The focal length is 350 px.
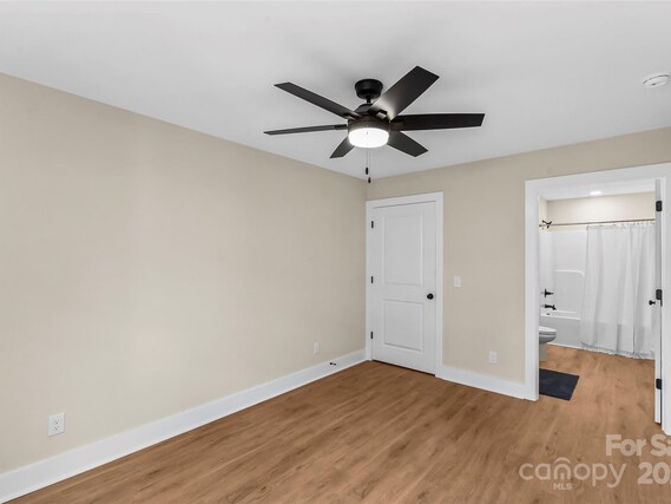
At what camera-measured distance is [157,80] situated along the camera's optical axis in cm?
213

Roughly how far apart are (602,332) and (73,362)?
19.9 ft

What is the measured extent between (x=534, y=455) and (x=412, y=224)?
2583 millimetres

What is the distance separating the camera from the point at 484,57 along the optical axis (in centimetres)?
177

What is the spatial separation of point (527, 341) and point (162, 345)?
3.21 meters

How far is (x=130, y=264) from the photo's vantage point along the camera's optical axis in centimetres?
257

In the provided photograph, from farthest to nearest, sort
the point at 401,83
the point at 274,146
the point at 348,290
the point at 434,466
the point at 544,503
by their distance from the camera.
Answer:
the point at 348,290 > the point at 274,146 > the point at 434,466 > the point at 544,503 > the point at 401,83

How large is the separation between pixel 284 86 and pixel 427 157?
89.4 inches

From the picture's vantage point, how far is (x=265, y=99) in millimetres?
2324

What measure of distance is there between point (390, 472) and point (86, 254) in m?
2.44

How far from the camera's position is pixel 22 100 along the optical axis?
2142mm

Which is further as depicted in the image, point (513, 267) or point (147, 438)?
point (513, 267)

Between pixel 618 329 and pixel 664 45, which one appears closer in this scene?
pixel 664 45

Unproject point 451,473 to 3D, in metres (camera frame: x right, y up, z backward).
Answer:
(0.74, -1.42, -2.21)

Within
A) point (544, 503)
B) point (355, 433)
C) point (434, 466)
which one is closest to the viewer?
point (544, 503)

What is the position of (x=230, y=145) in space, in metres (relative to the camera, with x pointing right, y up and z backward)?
(-0.93, 0.95, -3.17)

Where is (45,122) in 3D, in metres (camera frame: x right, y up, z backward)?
(-1.76, 0.79, -2.22)

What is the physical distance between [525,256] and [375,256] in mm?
1828

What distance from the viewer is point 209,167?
3028 millimetres

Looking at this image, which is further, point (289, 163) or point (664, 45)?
point (289, 163)

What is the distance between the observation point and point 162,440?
269 centimetres

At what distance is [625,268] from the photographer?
4.77 metres

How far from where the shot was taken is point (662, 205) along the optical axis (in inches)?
105
